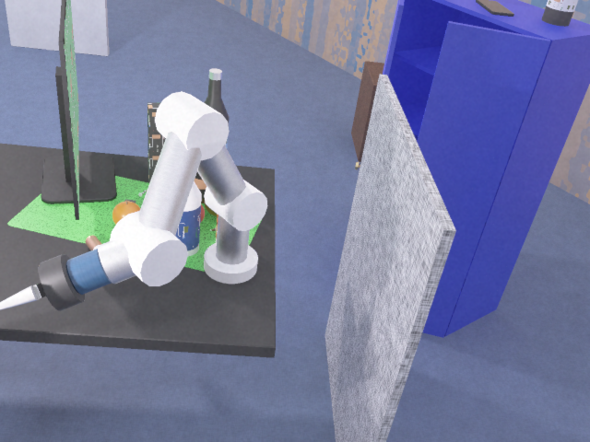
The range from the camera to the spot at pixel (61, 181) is one hundred forty-six centimetres.
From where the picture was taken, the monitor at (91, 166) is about one hundred fifty-four centimetres away.
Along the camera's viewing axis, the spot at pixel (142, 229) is ninety-three centimetres out.
